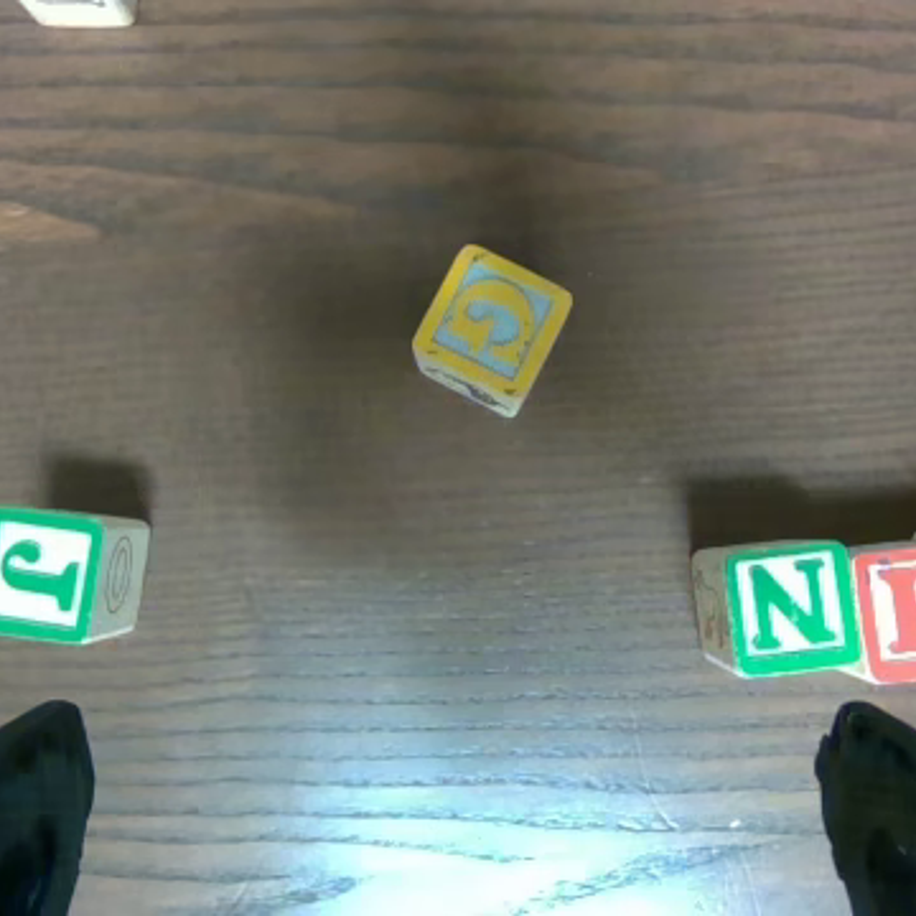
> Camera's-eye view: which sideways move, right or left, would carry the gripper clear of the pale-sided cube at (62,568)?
Right.
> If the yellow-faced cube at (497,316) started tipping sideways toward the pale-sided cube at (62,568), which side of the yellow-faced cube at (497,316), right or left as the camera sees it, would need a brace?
Left.
